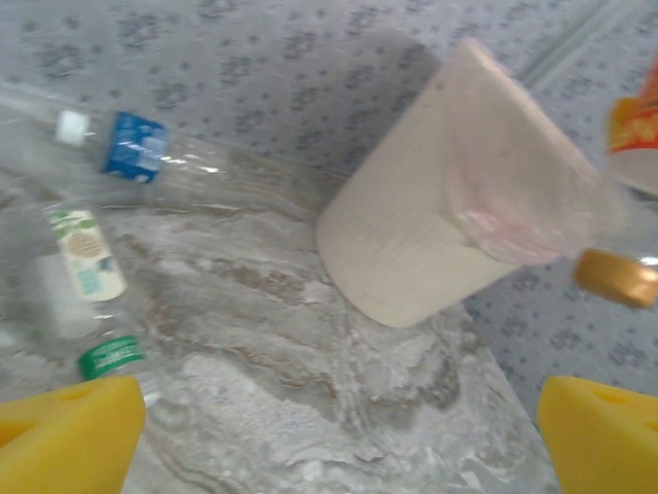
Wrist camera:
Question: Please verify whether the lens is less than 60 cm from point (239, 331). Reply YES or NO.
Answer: YES

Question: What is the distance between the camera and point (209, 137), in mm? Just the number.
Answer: 575

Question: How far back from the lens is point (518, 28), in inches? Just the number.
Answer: 25.2

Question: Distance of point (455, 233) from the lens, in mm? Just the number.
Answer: 419

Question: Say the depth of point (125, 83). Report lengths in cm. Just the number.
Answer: 46.1

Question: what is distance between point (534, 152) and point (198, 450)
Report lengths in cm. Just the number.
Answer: 37.2

